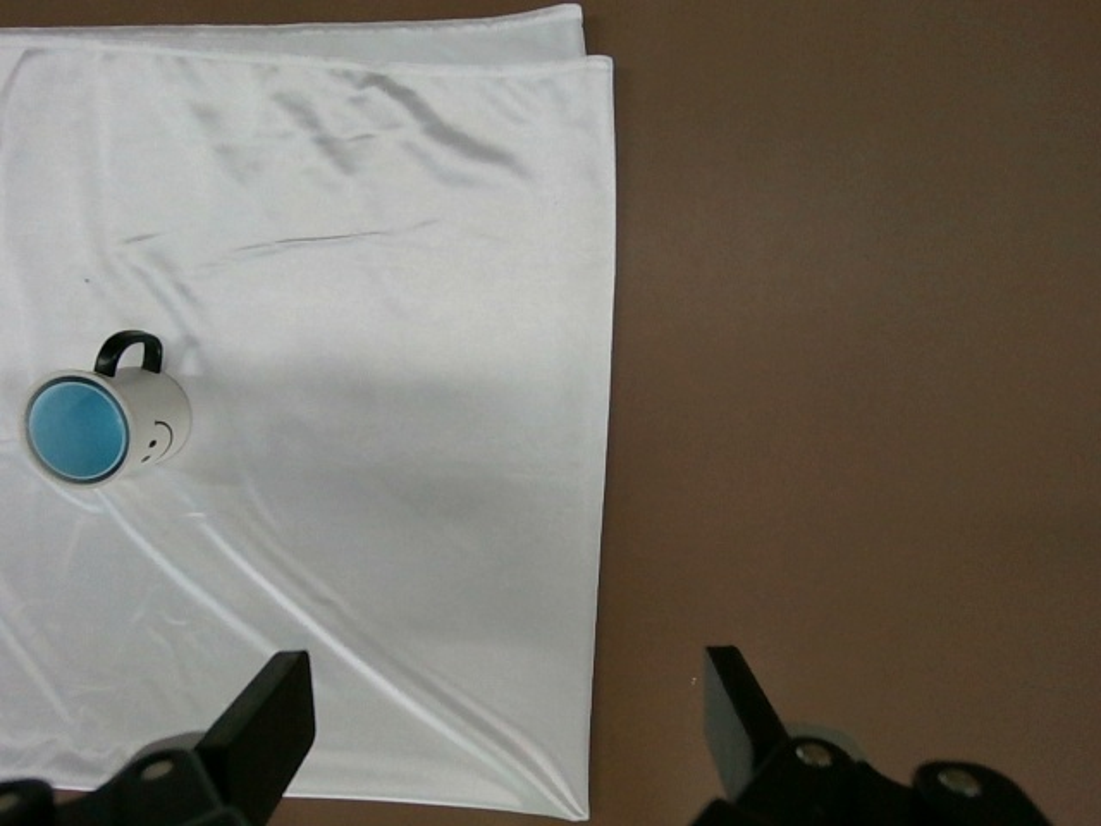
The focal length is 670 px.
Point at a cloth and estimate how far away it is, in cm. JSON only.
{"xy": [353, 222], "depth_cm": 55.7}
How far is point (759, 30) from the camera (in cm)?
51.4
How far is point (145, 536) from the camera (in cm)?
61.7
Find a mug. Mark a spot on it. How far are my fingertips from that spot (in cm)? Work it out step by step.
Where the fingertips would meet: at (510, 658), depth ≈ 16.4 cm
Mug: at (109, 422), depth ≈ 50.9 cm
Forward = object depth − fingertip depth = 50.9 − 16.4 = 34.5 cm
Right of the fingertips ≈ -33.3 cm
Down from the fingertips ≈ -5.5 cm
Straight-line distance = √(forward² + right² + down²) = √(34.5² + (-33.3)² + (-5.5)²) = 48.3 cm
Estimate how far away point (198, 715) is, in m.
0.645
